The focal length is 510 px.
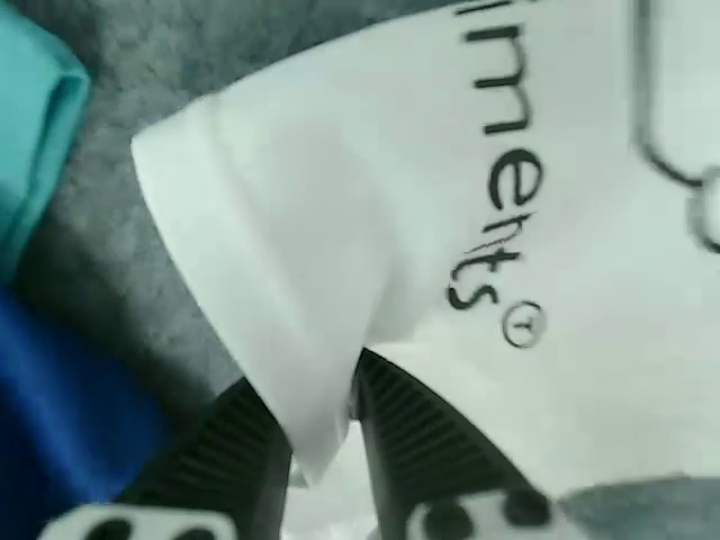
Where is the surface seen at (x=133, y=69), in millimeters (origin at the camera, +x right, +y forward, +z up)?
(-50, 113, 45)

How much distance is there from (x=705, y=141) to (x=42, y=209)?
15.7 centimetres

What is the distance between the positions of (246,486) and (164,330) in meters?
0.075

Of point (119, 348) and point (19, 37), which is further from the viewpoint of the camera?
point (119, 348)

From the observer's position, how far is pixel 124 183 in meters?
0.125

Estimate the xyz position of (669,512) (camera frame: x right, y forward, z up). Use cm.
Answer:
(11.7, 19.0, -9.0)

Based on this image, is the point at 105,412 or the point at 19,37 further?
the point at 105,412

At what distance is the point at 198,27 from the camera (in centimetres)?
10.9

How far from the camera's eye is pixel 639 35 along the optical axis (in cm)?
10.9

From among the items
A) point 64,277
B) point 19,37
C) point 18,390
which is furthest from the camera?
point 64,277

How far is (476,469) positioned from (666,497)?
146 mm

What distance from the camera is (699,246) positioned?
12.7 centimetres

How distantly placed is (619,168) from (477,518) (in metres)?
0.089

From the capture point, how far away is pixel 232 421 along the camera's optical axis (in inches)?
3.87

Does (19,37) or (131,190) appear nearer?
(19,37)

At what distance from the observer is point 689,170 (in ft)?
0.392

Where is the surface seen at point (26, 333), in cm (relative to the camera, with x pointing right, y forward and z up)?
(-7.5, 11.5, -1.4)

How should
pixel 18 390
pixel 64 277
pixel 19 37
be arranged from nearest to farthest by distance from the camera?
pixel 19 37
pixel 18 390
pixel 64 277

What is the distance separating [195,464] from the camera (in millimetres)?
85

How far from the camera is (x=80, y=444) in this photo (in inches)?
4.89

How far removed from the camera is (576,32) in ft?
0.349

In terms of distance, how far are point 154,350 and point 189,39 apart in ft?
0.282

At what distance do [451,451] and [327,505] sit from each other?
0.103m
